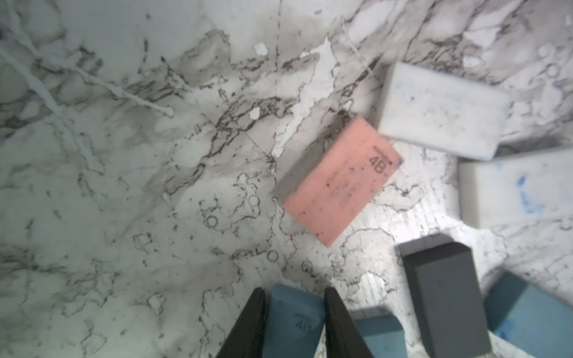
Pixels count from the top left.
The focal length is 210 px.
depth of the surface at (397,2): 7.1 cm
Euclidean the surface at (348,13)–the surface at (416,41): 2.6 cm
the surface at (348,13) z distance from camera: 7.2 cm
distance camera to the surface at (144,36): 7.4 cm
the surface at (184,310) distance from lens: 8.9 cm
